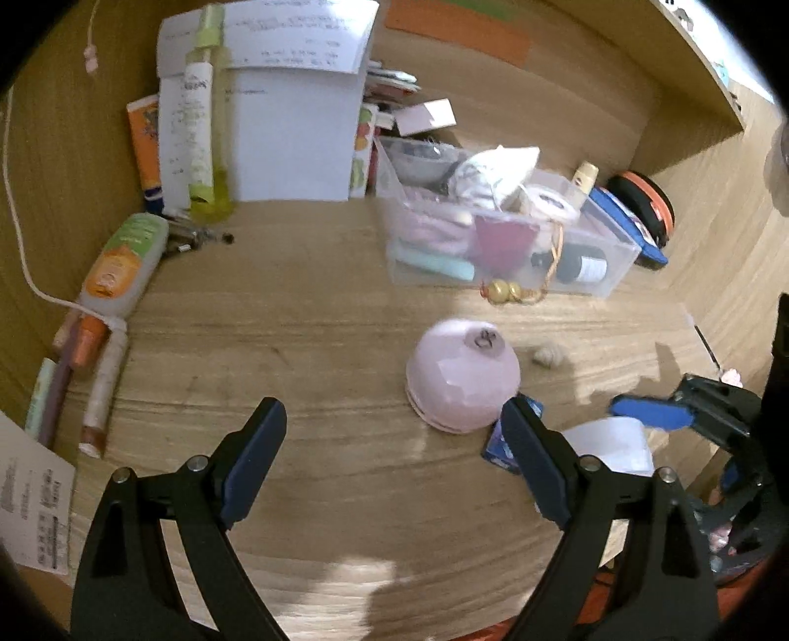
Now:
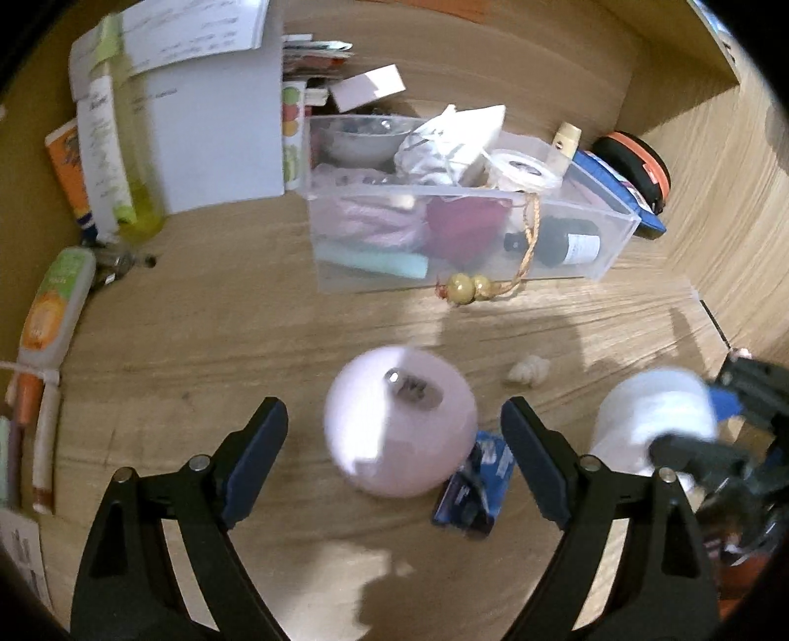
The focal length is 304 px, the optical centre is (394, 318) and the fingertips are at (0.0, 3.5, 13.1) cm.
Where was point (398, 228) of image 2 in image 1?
[455, 239]
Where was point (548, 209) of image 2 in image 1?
[568, 236]
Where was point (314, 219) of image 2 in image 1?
[396, 224]
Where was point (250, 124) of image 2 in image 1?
[329, 136]
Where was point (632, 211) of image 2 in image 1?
[636, 243]
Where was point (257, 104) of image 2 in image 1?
[337, 120]
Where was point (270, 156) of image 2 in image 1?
[342, 165]
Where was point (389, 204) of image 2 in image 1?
[453, 219]
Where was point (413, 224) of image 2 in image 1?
[467, 237]
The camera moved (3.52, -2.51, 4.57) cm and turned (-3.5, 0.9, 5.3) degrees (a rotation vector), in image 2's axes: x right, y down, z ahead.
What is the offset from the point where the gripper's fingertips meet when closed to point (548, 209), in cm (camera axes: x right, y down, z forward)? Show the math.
Same point in image 1: (568, 236)
Lens distortion: too large to triangulate
Estimated depth: about 16.1 cm
Right of the camera: about 9.4 cm
Down from the camera: about -6.7 cm
From the fingertips = (right, down, depth) - fingertips = (9.4, -6.7, 16.1) - (0.0, 3.5, 13.1) = (9.4, -10.2, 3.0) cm
Between the fingers? no
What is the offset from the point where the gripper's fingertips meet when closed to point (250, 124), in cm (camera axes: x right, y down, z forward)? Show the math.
Same point in image 1: (329, 136)
Lens distortion: too large to triangulate
Estimated depth: about 19.6 cm
Right of the camera: about -12.2 cm
Down from the camera: about -16.3 cm
From the fingertips = (right, down, depth) - fingertips = (-12.2, -16.3, 19.6) - (0.0, 3.5, 13.1) = (-12.2, -19.8, 6.5) cm
Between the fingers? no
